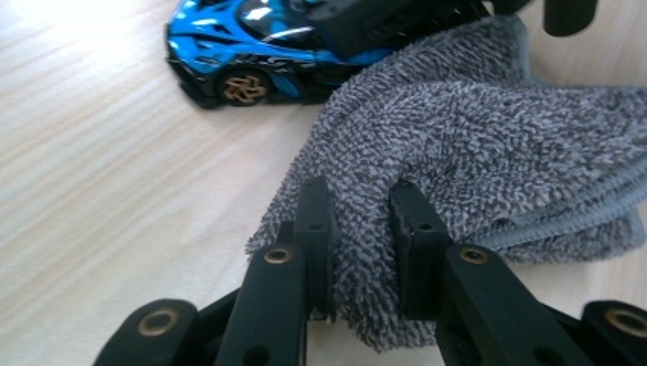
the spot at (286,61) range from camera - 13.8 centimeters.
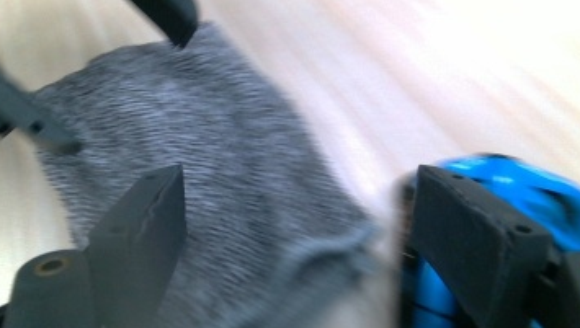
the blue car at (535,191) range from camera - 12.5 centimeters.
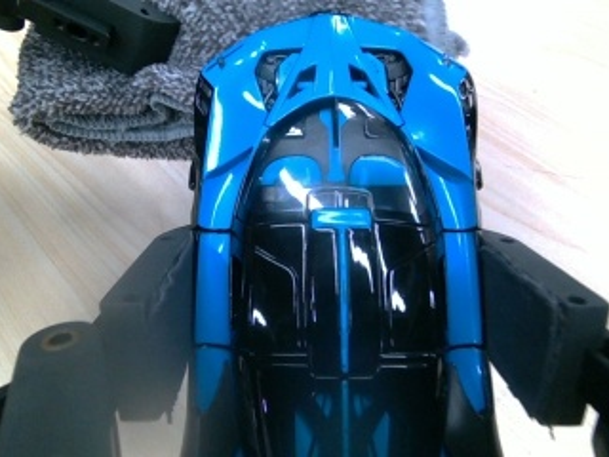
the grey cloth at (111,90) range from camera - 13.7 centimeters.
